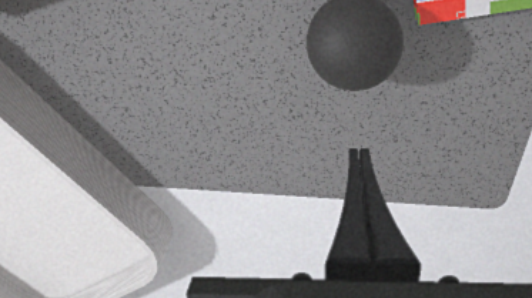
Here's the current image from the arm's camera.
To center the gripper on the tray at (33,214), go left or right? left
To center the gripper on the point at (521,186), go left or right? right
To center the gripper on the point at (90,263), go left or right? left
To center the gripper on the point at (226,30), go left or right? left
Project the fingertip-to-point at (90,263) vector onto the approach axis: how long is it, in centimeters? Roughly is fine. 17 centimeters
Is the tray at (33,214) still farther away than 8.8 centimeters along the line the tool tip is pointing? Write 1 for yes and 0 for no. 1
